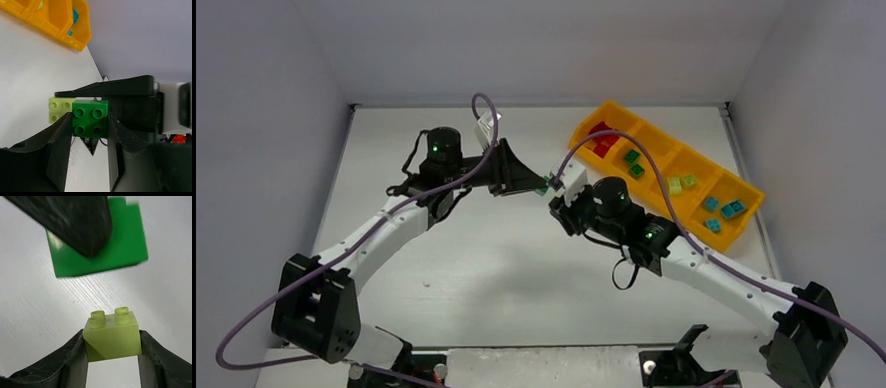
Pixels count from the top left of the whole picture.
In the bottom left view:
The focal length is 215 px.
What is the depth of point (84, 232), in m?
0.067
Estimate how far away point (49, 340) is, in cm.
31.5
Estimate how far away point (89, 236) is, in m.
0.067
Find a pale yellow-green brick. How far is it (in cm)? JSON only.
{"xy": [111, 335], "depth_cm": 12.0}
